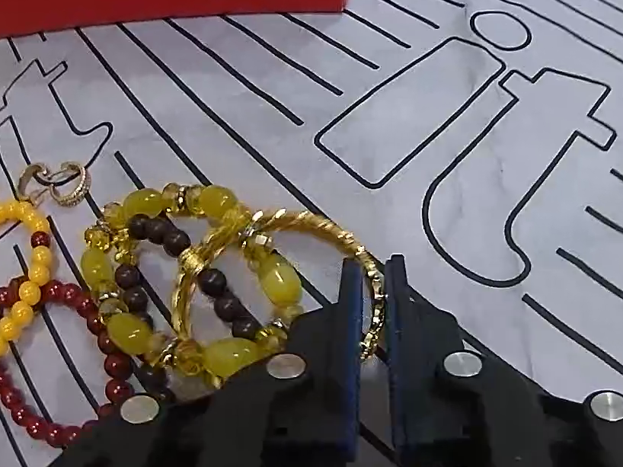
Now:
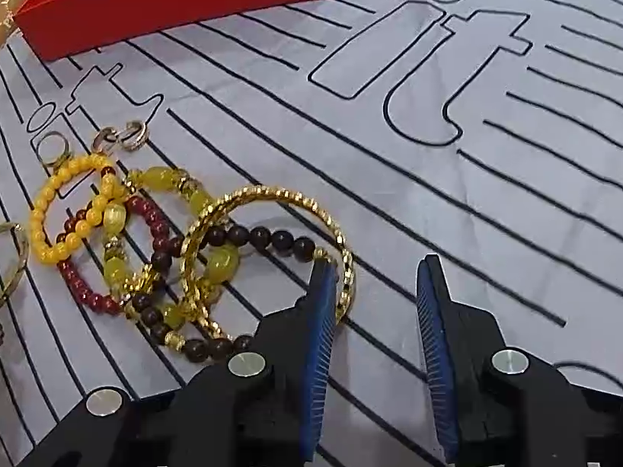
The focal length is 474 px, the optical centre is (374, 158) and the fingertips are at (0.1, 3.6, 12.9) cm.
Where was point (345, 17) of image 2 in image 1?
[369, 47]
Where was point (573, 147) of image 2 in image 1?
out of view
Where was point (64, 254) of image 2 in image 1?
out of view
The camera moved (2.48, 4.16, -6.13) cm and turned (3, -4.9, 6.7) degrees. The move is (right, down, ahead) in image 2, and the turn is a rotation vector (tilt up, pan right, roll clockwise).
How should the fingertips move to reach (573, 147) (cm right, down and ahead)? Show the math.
Match in image 1: out of view, so can't triangulate
Depth ≈ 17.0 cm
Right of the camera ≈ 7.6 cm
Down from the camera ≈ -0.4 cm
From the fingertips = (right, down, depth) − fingertips = (7.6, -0.4, 17.0) − (0.1, 3.6, 12.9) = (7.5, -4.0, 4.1) cm
Between the fingers? no
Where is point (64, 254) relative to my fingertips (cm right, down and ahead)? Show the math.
Match in image 1: out of view, so can't triangulate
Depth ≈ 16.9 cm
Right of the camera ≈ -13.4 cm
Down from the camera ≈ 4.1 cm
From the fingertips = (right, down, depth) − fingertips = (-13.4, 4.1, 16.9) − (0.1, 3.6, 12.9) = (-13.5, 0.5, 4.0) cm
Between the fingers? no
